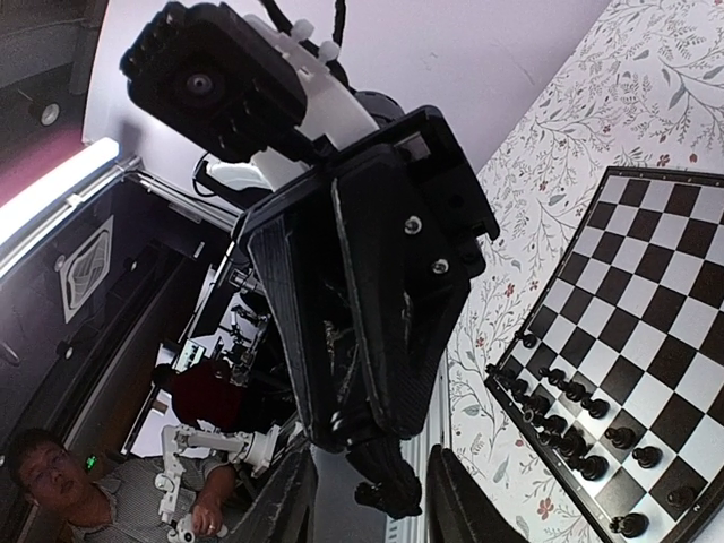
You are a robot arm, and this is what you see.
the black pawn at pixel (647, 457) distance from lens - 7 inches
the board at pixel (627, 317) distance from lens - 10 inches
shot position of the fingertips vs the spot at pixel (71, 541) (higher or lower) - higher
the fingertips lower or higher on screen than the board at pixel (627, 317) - lower
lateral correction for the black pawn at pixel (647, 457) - right by 7 inches
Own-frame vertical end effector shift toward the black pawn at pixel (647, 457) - down
